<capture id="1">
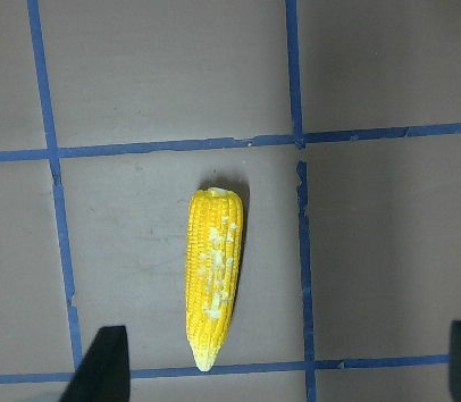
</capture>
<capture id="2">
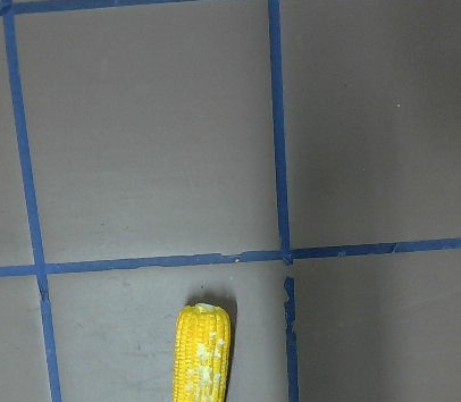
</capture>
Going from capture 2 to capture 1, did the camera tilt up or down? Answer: down
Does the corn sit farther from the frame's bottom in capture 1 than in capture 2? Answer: yes
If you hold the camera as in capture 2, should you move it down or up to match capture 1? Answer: down
